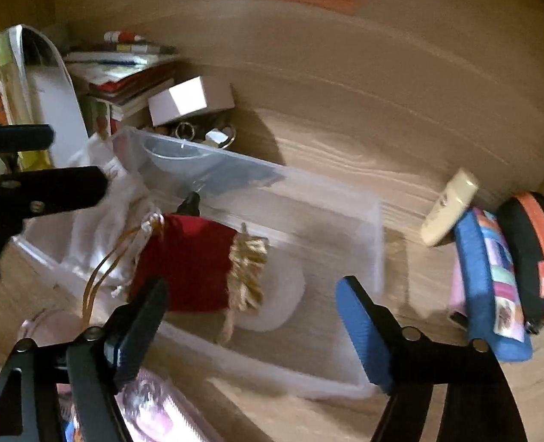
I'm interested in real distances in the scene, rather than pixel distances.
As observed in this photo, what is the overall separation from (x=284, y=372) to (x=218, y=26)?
32.1cm

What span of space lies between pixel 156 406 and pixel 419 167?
1.131 ft

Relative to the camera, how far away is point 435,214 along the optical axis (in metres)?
0.272

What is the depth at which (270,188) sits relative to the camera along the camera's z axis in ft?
0.776

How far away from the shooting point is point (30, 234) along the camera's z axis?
5.24 inches

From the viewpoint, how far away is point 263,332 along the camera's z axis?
0.639 feet

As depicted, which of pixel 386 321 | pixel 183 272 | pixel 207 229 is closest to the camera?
pixel 386 321

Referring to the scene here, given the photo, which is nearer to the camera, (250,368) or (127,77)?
(250,368)

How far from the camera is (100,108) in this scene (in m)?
0.219

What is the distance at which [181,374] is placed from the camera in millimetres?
161

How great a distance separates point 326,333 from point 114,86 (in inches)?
11.37

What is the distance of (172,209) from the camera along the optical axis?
0.265 meters

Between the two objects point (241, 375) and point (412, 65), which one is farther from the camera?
point (412, 65)

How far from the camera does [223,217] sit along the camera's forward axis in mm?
268

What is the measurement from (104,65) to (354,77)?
10.28 inches

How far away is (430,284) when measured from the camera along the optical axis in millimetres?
251

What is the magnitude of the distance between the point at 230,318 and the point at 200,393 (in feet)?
0.213

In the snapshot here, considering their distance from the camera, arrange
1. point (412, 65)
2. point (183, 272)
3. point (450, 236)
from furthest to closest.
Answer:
point (450, 236), point (412, 65), point (183, 272)

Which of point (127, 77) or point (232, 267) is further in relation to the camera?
point (127, 77)

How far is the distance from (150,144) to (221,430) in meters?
0.257

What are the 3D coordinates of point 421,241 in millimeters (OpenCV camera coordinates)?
(189, 26, 295)

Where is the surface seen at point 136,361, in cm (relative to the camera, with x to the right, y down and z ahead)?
(-4.4, 4.7, 7.0)

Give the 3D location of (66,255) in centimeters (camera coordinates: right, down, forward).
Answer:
(-16.3, 2.9, 16.3)
